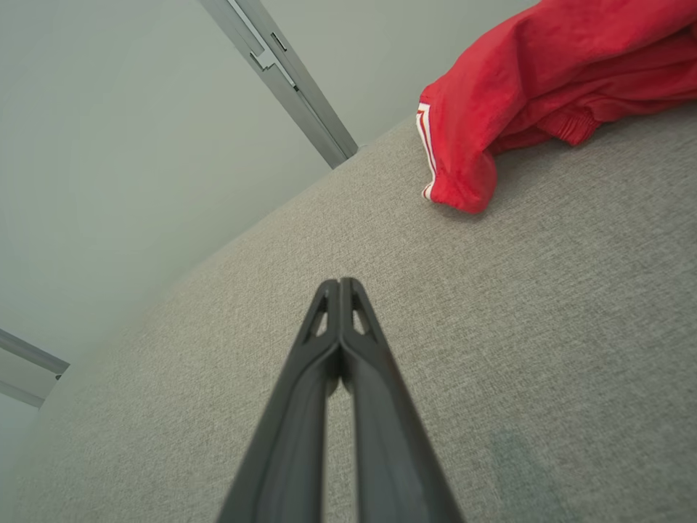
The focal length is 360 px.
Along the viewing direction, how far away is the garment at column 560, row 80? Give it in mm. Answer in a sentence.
The depth of the garment at column 560, row 80 is 193 millimetres.
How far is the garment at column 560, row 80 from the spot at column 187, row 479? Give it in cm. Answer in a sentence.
In the real scene, the garment at column 560, row 80 and the spot at column 187, row 479 are separated by 32.8 centimetres, point to point.
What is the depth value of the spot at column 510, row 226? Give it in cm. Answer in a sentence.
The spot at column 510, row 226 appears at a camera distance of 20.7 centimetres.
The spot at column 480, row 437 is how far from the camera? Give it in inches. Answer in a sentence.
The camera sees the spot at column 480, row 437 at a depth of 6.1 inches.
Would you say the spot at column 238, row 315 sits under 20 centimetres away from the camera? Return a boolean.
false
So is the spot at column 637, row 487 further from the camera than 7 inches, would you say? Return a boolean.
false
